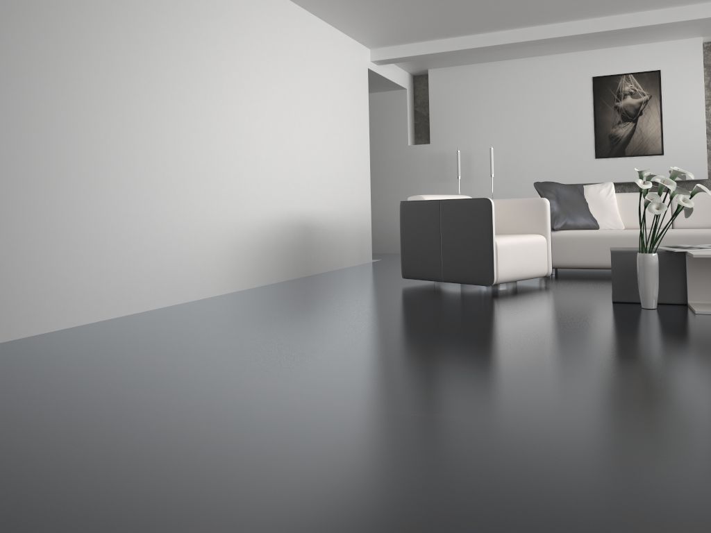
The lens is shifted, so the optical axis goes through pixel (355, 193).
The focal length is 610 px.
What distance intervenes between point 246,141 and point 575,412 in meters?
3.56

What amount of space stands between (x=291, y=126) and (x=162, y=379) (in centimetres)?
353

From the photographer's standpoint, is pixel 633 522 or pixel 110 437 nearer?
pixel 633 522

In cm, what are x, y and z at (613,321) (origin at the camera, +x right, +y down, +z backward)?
(130, 65, -307)

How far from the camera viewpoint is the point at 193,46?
4.24m

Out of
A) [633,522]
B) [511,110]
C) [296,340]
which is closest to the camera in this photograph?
[633,522]

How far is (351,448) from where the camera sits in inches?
58.8

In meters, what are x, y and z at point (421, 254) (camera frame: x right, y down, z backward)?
(0.50, 0.47, -4.66)

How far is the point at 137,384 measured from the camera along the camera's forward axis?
82.8 inches

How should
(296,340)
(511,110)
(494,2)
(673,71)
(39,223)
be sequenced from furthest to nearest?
(511,110)
(673,71)
(494,2)
(39,223)
(296,340)

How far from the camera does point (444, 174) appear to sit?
26.9 feet

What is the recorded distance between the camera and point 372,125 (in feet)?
28.3

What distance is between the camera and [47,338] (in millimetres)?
2959

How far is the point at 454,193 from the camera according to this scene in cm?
813

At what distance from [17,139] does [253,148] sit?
2084 millimetres

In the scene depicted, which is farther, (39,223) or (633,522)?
(39,223)

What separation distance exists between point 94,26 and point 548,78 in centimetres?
577

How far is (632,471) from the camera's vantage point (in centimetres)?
133

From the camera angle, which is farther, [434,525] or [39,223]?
[39,223]

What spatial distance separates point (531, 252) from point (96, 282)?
2938mm

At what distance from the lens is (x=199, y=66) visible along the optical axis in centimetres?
429

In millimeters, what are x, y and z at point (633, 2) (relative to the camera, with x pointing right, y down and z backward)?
(2621, -1799, -5763)

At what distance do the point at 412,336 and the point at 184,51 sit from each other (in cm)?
253
